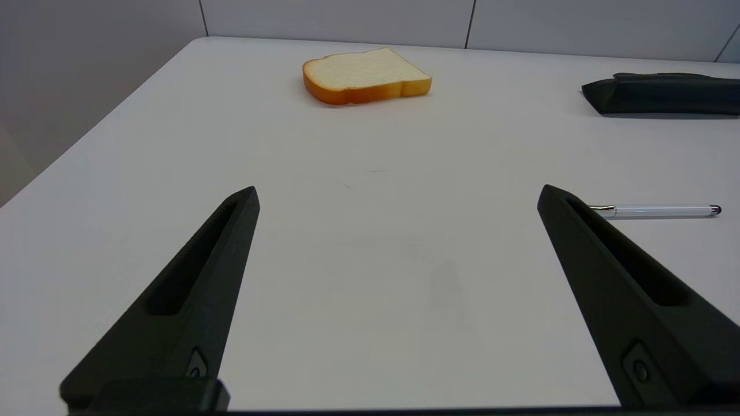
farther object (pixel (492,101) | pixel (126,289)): pixel (492,101)
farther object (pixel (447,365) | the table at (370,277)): the table at (370,277)
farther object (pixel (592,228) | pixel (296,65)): pixel (296,65)
